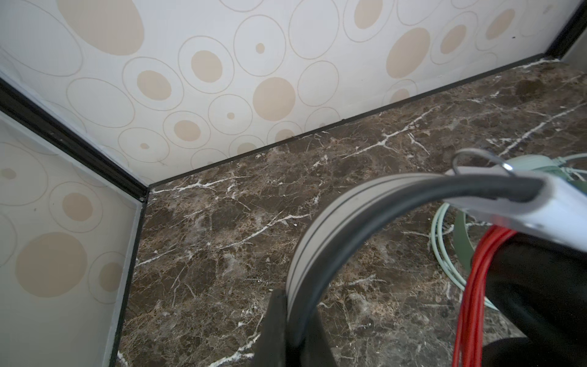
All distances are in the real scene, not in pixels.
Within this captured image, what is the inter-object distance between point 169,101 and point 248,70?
0.593 ft

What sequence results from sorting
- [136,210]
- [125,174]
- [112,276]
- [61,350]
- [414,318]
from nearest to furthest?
[414,318] < [61,350] < [112,276] < [125,174] < [136,210]

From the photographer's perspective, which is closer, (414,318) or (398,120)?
(414,318)

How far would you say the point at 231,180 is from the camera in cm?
51.6

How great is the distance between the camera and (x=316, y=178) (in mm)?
468

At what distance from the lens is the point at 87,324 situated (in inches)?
15.19

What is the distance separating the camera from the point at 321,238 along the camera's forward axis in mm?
76

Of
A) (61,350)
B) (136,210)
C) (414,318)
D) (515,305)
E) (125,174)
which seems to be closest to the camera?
(515,305)

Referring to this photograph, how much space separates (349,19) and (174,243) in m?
0.570

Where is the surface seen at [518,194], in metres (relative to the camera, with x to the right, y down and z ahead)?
(0.077, 0.003, 0.069)

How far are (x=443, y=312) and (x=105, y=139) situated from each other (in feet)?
2.366

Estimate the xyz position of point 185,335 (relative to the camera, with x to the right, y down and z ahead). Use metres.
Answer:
(-0.181, 0.246, 0.354)

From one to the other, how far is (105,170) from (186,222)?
0.231m

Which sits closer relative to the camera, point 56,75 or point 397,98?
point 56,75

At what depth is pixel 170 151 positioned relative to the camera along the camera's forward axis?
1.743ft

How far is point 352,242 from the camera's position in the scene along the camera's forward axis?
63mm

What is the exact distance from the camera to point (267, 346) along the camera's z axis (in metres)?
0.061

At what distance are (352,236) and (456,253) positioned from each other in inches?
15.08

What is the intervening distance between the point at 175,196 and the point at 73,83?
10.68 inches

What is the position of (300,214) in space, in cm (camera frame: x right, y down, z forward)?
(1.9, 6.1, 43.1)

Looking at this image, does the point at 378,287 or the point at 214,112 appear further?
the point at 214,112

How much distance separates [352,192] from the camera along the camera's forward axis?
85 millimetres

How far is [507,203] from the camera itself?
0.073 metres
